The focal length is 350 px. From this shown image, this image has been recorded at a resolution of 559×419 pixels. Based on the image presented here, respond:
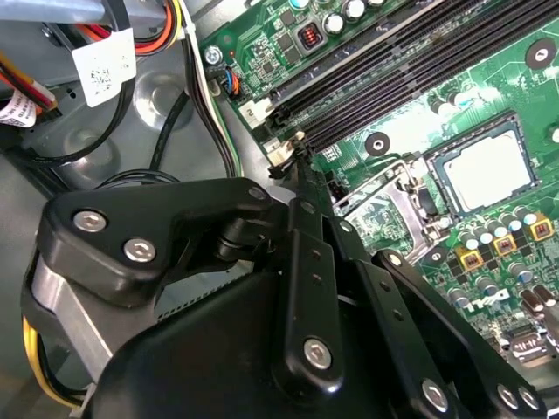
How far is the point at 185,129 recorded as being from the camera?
0.576ft

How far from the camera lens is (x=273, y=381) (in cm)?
6.2

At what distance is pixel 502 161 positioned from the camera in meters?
0.158

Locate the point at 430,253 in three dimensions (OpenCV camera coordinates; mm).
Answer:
(85, 26, 192)

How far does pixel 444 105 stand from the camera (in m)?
0.149

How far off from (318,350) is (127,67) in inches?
3.35

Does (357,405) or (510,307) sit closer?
(357,405)

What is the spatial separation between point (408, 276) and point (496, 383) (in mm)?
39

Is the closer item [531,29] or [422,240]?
[531,29]

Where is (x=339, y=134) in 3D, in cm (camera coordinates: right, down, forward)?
(2.8, -3.4, 16.0)

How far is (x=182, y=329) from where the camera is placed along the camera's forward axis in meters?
0.063

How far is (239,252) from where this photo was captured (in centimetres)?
11.3

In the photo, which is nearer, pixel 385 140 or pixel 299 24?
pixel 299 24

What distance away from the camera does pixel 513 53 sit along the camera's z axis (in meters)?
0.144

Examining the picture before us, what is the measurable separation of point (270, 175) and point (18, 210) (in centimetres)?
15.2

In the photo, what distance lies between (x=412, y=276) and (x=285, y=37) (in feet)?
0.353

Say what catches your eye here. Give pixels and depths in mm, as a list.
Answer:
- cpu [485, 170]: 160 mm

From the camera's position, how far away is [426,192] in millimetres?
171
